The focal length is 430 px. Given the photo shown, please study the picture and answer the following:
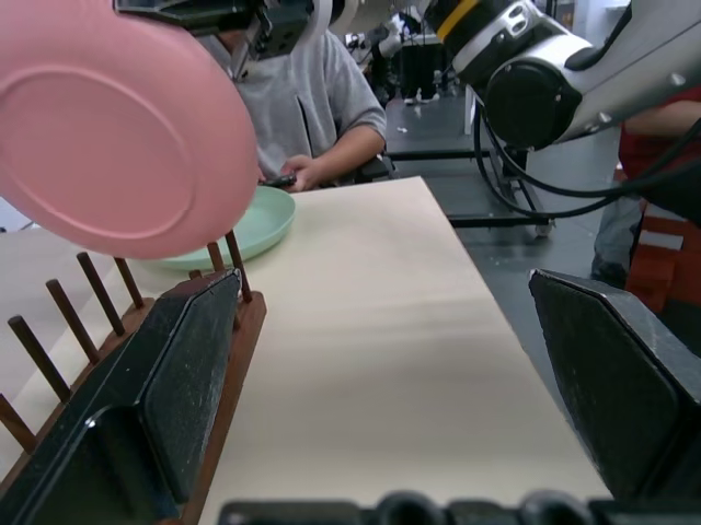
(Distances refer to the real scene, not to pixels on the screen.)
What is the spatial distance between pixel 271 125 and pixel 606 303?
38.55 inches

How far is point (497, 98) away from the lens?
0.298 m

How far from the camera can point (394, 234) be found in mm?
505

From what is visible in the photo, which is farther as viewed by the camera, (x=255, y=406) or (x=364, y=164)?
(x=364, y=164)

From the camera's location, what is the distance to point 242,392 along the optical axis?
0.318 meters

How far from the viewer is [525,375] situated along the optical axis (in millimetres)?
301

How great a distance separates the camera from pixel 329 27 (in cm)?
29.2

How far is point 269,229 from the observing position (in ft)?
1.798

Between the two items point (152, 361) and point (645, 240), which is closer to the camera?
point (152, 361)

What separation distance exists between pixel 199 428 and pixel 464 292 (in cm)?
34.2

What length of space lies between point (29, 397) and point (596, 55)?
45.4 cm

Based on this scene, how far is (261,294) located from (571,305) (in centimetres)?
34.1

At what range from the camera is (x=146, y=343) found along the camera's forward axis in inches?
2.67

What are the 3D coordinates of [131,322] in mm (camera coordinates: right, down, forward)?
(-188, 50, 370)

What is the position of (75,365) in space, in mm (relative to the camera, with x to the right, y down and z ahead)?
(-219, 81, 339)

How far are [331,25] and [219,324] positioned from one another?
26.6cm

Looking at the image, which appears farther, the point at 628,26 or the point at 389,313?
the point at 389,313

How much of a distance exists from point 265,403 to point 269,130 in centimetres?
79.0

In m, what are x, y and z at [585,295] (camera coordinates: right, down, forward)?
(0.045, 0.006, 0.082)

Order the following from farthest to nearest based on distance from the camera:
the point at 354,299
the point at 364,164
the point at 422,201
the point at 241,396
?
1. the point at 364,164
2. the point at 422,201
3. the point at 354,299
4. the point at 241,396

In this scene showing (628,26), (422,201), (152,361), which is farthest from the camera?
(422,201)

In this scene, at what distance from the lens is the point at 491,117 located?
0.308 m

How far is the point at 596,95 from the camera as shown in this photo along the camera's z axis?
267 mm
